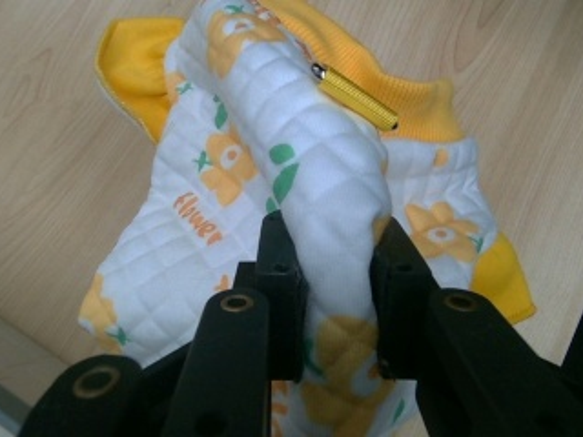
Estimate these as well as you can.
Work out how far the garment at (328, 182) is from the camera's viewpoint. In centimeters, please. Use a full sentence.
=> The range from the camera to the garment at (328, 182) is 8.5 centimeters.
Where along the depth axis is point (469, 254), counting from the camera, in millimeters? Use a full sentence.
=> The distance between the lens and point (469, 254) is 126 millimeters.
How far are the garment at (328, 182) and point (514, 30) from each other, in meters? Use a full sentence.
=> Measured in 3D, the distance from the garment at (328, 182) to point (514, 30) is 0.274 meters.
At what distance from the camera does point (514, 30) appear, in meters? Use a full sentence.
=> Point (514, 30) sits 0.278 meters from the camera.
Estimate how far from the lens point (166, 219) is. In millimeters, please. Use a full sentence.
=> The camera sees point (166, 219) at a depth of 134 millimeters.
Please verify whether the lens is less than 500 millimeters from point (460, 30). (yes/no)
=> yes
